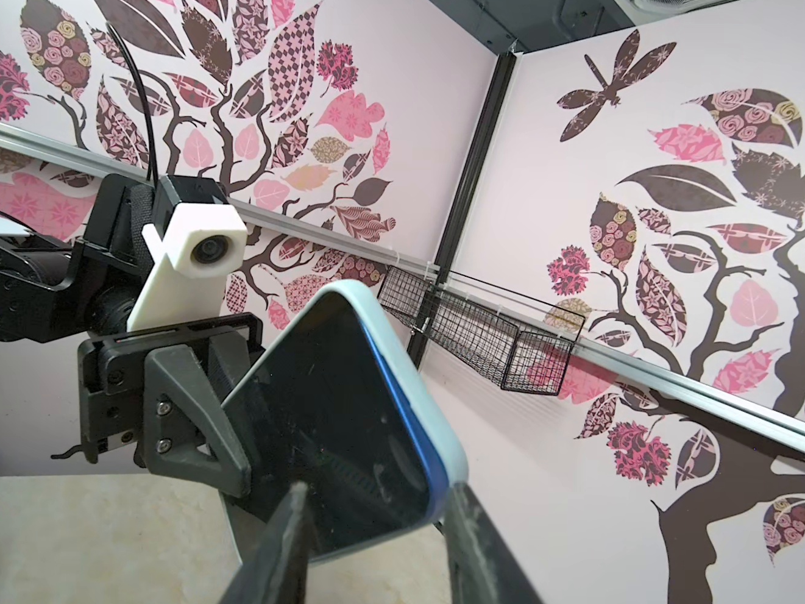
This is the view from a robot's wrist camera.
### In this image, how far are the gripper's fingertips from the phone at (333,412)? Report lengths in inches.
2 in

